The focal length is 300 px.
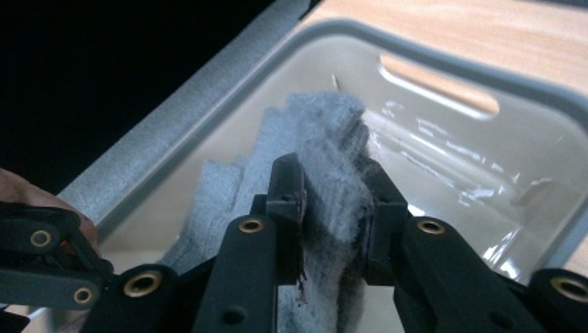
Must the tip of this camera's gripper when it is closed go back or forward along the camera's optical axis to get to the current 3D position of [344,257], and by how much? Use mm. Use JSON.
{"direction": "back", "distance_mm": 27}

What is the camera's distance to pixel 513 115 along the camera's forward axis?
0.526 feet

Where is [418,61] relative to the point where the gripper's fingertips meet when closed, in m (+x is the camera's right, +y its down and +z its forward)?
(0.066, -0.069, 0.068)

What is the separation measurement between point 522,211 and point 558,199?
0.044 meters

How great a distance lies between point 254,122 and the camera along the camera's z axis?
0.232 meters

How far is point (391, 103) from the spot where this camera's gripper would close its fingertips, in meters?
0.150

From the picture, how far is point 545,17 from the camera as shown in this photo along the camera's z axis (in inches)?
10.27

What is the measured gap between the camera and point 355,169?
9.2 centimetres

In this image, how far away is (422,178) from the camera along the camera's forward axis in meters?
0.224

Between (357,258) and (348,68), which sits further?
(348,68)

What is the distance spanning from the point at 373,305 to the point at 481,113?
13.6 cm

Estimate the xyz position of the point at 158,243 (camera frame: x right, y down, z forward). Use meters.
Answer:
(-0.102, 0.059, 0.228)

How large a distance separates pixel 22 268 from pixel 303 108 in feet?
0.350

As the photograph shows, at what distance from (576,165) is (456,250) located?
12.9cm

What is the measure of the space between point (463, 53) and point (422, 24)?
0.058 meters

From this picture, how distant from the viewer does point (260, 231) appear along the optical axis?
0.229 feet

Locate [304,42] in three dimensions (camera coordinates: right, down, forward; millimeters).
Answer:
(8, -92, 222)

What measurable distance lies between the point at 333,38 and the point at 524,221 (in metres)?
0.177

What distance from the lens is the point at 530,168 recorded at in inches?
6.89

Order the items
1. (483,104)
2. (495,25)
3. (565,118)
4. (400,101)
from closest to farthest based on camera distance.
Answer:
(565,118), (483,104), (400,101), (495,25)

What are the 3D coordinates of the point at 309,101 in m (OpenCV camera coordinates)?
(0.007, -0.026, 0.123)

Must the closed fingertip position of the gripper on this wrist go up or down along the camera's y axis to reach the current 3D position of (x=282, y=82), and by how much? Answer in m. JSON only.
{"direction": "up", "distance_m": 0.070}

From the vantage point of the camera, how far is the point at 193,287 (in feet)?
0.208

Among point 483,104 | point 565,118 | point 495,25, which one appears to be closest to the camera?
point 565,118

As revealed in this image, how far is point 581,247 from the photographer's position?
0.178m

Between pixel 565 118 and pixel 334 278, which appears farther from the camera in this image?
pixel 565 118

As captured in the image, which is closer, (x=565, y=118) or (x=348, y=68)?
(x=565, y=118)
